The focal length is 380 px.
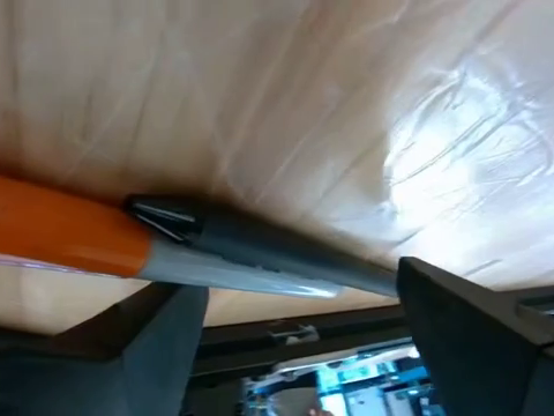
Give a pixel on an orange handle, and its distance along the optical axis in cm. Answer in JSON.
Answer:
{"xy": [9, 231], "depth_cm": 6.4}

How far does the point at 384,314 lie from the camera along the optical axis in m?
0.219

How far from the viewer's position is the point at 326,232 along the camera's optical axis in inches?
4.64

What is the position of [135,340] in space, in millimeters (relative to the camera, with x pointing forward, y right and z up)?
(61, -23, -22)

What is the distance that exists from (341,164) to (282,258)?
1.29 inches

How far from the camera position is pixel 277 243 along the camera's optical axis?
0.103 meters

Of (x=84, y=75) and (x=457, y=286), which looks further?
(x=457, y=286)

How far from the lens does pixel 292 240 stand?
0.356ft

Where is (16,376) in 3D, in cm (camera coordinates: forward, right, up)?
(3.6, -2.6, -1.7)

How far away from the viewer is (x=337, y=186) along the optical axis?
0.314 feet

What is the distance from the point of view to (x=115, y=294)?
121mm

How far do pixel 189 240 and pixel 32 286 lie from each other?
6.4 cm

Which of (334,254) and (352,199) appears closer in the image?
(352,199)

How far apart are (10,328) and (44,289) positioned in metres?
0.036

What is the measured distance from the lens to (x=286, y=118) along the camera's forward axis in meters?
0.071

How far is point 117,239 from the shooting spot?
7.5 centimetres

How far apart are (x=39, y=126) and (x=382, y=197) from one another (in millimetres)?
83

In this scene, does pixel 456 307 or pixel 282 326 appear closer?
pixel 456 307
